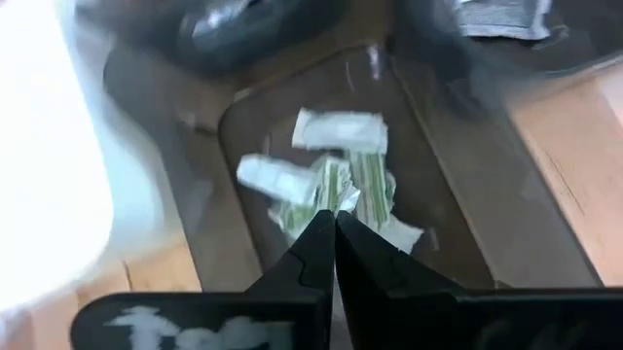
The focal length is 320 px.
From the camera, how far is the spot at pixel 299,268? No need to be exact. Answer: 7 cm
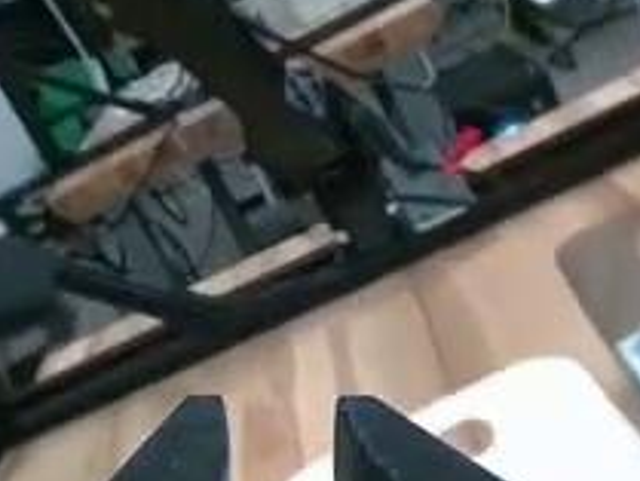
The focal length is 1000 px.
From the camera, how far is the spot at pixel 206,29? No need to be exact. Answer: 64 cm
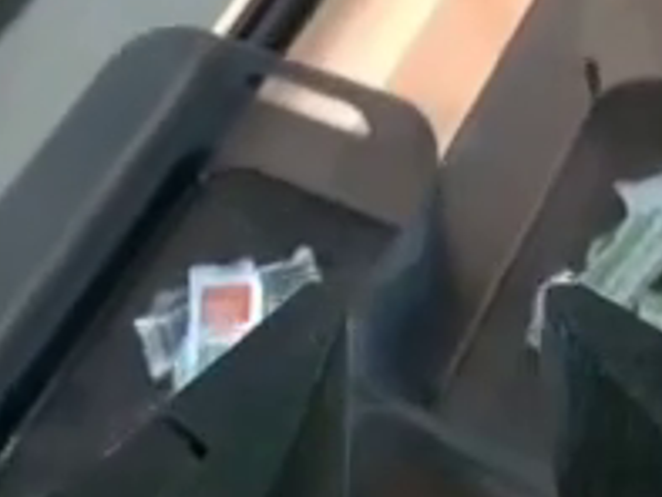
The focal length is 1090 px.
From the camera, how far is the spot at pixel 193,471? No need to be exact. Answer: 7 cm
